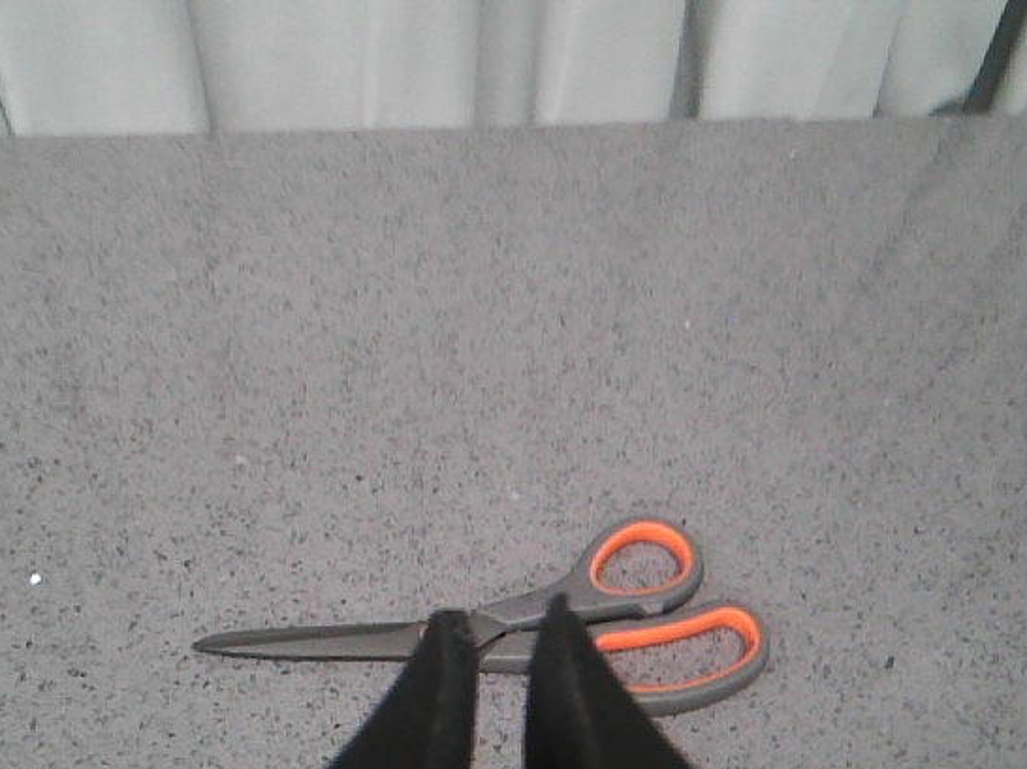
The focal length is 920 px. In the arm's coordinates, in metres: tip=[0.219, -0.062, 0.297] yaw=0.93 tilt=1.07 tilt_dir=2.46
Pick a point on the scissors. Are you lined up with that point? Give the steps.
Scissors: at (508, 640)
Spot straight below the gripper: (504, 677)
Gap right in the image ≈ 0.024 m
Gap up in the image ≈ 0.100 m
Image right, in the arm's axes = (cos(yaw), sin(yaw)) = (cos(0.93), sin(0.93)) = (0.598, 0.802)
Image up, in the arm's axes = (-sin(yaw), cos(yaw)) = (-0.802, 0.598)
Move = gap right × image right + gap up × image up = 0.024 × (0.598, 0.802) + 0.100 × (-0.802, 0.598) = (-0.066, 0.079) m
New position = tip + move = (0.219, -0.062) + (-0.066, 0.079) = (0.153, 0.017) m
Distance to move = √((-0.066)² + 0.079²) = 0.103 m
Lined up (within 0.02 m)? 0.103 ≥ 0.02, so no
